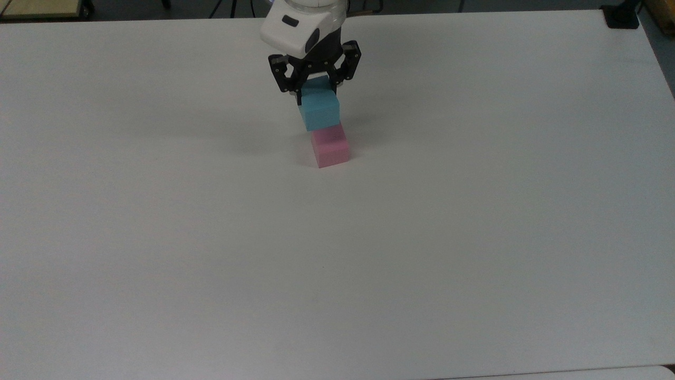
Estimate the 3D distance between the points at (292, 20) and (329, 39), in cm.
7.2
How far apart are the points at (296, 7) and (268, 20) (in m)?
0.039
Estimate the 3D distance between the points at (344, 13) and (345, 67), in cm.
14.2
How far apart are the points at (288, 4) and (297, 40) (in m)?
0.052
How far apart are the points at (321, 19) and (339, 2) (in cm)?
3.2
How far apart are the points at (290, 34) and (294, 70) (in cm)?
15.9
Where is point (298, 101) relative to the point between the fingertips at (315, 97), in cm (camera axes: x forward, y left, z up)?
-2.0, 2.7, -1.0
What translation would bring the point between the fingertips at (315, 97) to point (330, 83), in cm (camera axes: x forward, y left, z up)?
-1.5, -2.5, 2.0
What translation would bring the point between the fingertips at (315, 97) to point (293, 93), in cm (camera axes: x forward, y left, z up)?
-3.5, 3.4, 0.0
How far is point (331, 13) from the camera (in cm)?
59.1
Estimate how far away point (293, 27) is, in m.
0.581
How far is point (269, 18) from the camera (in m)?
0.589
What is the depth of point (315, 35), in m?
0.592
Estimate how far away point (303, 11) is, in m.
0.583
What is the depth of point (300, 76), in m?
0.716
